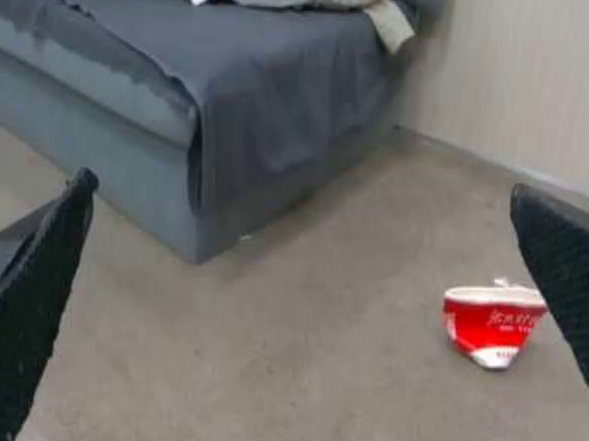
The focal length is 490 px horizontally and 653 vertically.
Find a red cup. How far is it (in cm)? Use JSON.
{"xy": [492, 321], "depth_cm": 69.1}
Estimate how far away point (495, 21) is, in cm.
114.5
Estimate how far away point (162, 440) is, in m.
0.594
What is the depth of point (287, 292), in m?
0.816
